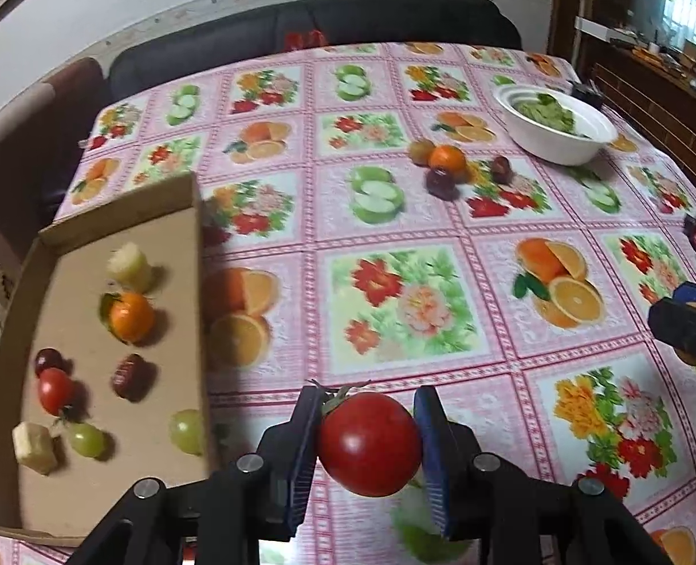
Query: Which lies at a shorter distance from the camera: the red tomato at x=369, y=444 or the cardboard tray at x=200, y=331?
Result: red tomato
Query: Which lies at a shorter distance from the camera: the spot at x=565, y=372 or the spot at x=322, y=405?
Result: spot at x=322, y=405
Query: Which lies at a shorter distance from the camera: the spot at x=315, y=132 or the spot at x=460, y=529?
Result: spot at x=460, y=529
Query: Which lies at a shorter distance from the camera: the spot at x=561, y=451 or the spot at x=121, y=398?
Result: spot at x=561, y=451
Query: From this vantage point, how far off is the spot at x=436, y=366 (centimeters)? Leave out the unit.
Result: 20.2
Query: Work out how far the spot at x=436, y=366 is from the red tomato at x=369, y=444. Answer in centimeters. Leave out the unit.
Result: 12.1
